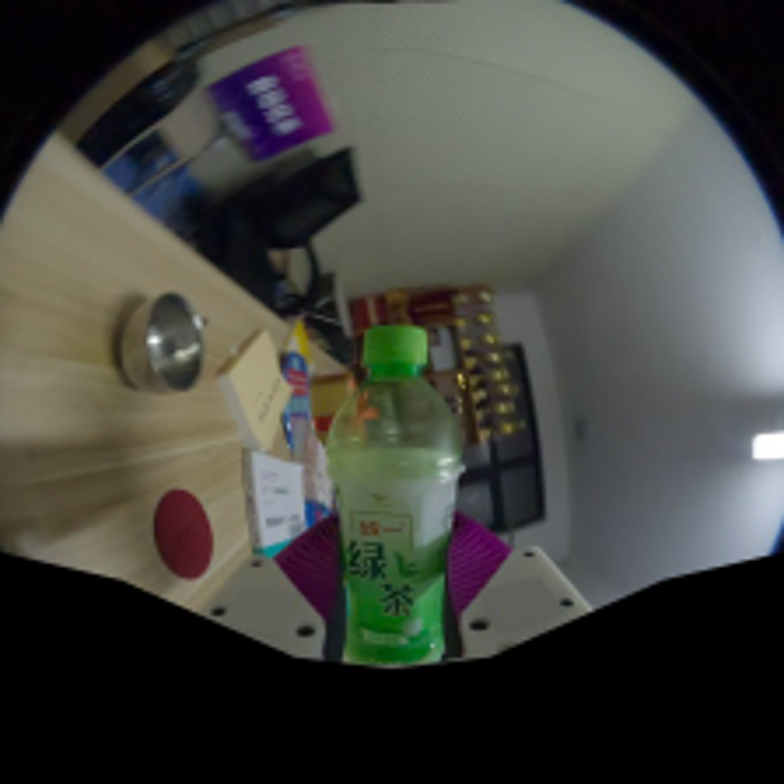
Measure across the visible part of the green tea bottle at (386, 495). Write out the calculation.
Real size ≈ 4.3 cm
Edge pixels: (338, 500), (457, 490)
Size in the image = √((457 - 338)² + (500 - 490)²) = 119 px
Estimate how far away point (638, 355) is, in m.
1.888
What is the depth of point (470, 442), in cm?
318.5
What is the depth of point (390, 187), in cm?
154.3
